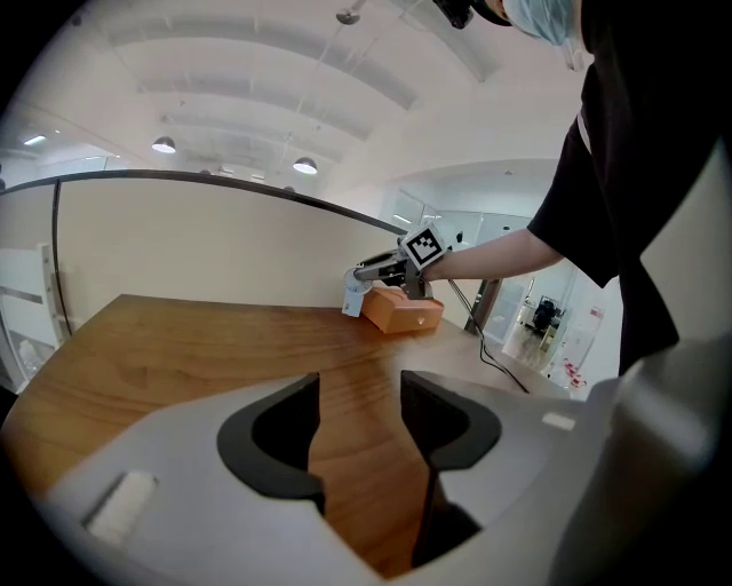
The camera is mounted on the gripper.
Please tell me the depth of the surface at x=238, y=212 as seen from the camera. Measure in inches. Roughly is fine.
Somewhere near 12 inches.
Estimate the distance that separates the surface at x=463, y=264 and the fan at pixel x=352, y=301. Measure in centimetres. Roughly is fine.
Just about 27 centimetres.
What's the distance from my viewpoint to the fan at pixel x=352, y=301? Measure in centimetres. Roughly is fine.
I'd estimate 44 centimetres.
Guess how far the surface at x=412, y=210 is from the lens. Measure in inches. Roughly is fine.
About 151 inches.
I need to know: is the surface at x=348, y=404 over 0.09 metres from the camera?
yes
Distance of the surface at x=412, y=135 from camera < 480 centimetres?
yes
